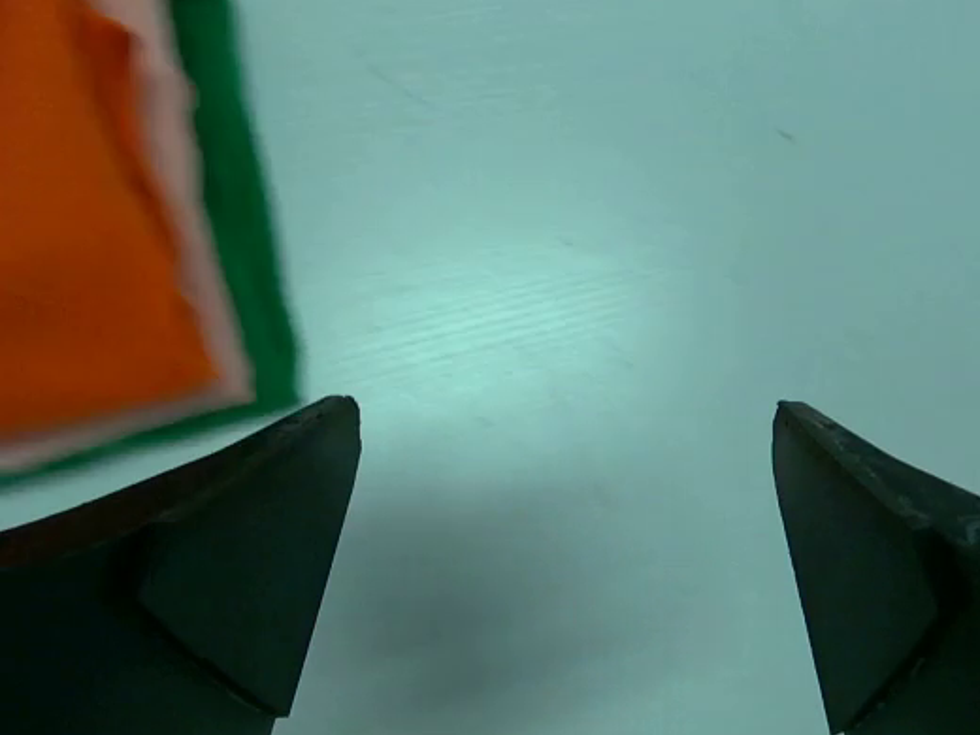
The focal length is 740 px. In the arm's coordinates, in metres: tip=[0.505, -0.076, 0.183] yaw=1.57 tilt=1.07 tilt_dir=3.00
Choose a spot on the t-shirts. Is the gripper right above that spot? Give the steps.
T-shirts: pixel (112, 196)
Going straight down, the gripper lands at: (480, 437)
Offset right in the image ≈ -0.128 m
Offset up in the image ≈ 0.074 m
Image right, in the arm's axes = (cos(yaw), sin(yaw)) = (cos(1.57), sin(1.57)) = (0.001, 1.000)
Image up, in the arm's axes = (-sin(yaw), cos(yaw)) = (-1.000, 0.001)
Move = offset right × image right + offset up × image up = -0.128 × (0.001, 1.000) + 0.074 × (-1.000, 0.001) = (-0.074, -0.128) m
Target = tip + move = (0.505, -0.076) + (-0.074, -0.128) = (0.431, -0.204) m
Distance to move = √((-0.074)² + (-0.128)²) = 0.148 m
Lined up (within 0.02 m)? 0.148 ≥ 0.02, so no
